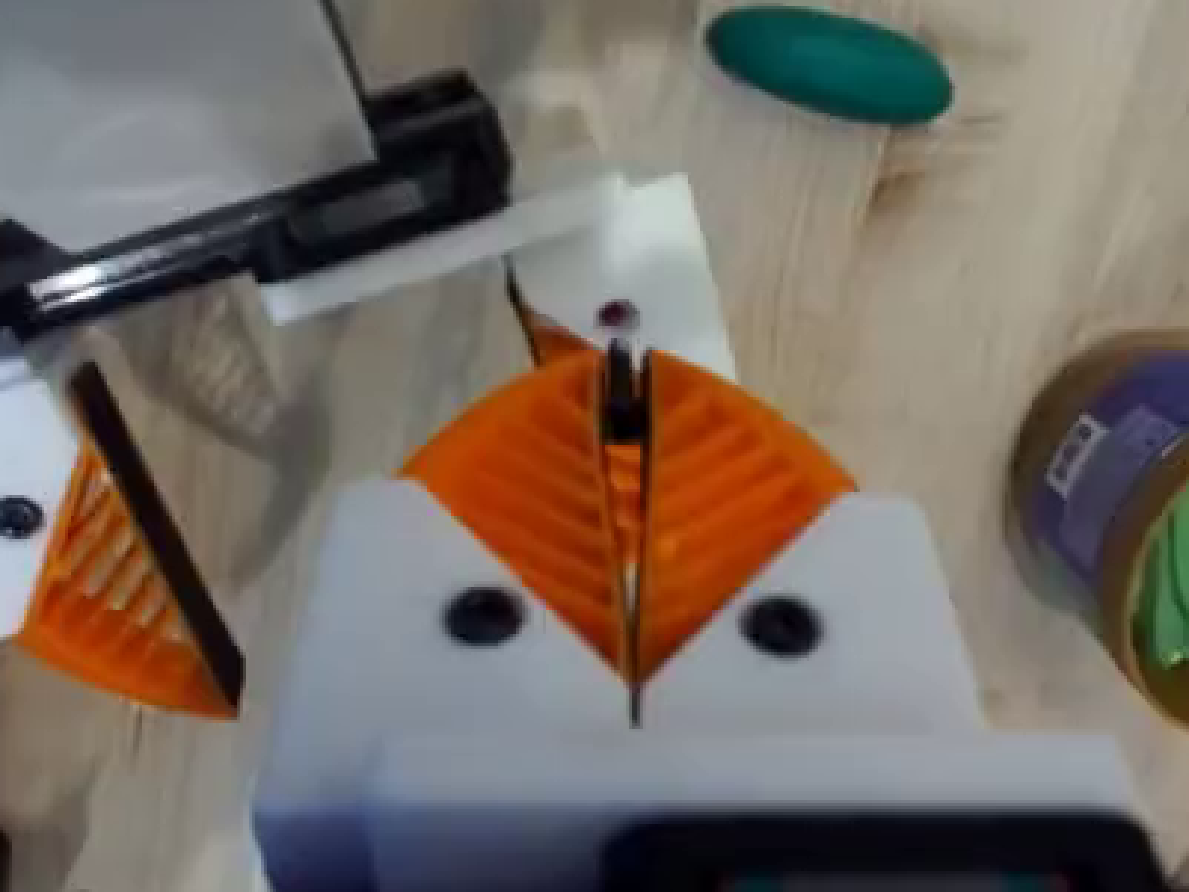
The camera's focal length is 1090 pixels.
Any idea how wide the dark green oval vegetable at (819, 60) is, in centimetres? about 3.1 centimetres
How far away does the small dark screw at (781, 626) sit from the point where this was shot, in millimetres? about 123 millimetres
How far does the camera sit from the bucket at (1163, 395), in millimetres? about 400 millimetres
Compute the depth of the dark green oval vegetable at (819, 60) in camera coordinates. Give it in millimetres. about 368 millimetres
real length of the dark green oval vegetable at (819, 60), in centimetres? about 8.8 centimetres
